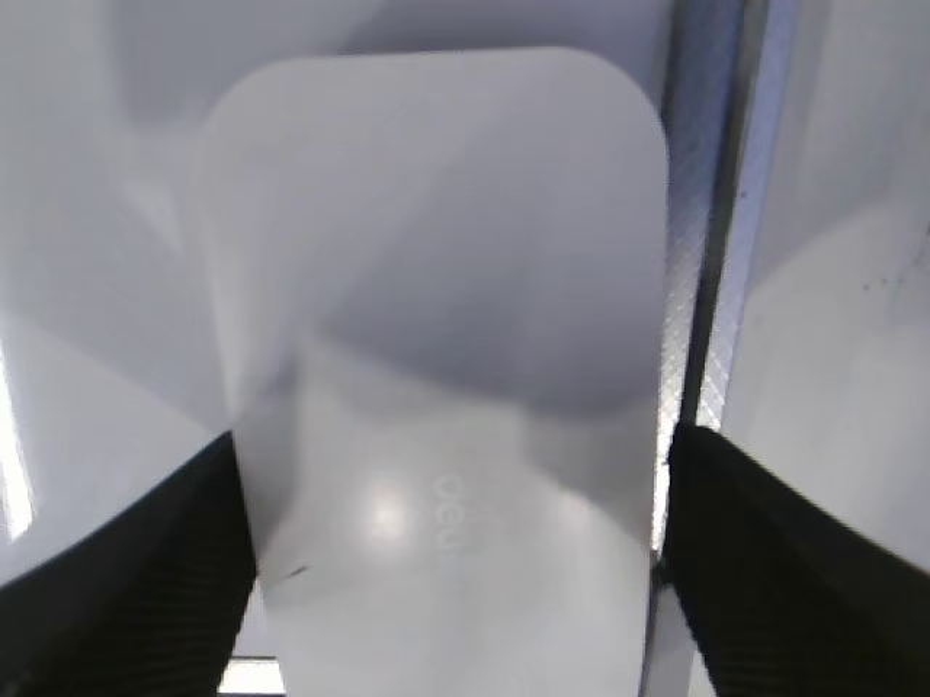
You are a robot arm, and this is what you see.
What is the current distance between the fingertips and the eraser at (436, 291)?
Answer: Approx. 3.7 cm
